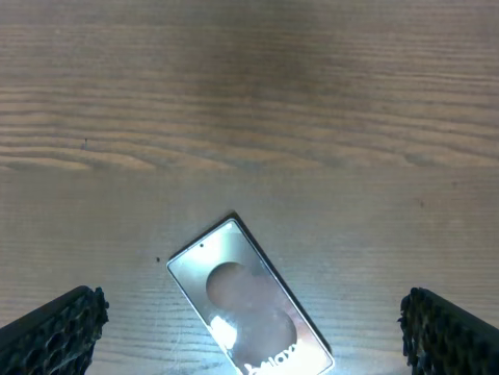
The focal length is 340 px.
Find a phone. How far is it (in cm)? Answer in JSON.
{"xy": [270, 343], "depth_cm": 30.5}
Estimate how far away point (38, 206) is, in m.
0.31
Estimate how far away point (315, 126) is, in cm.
32.4
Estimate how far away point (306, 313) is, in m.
0.32
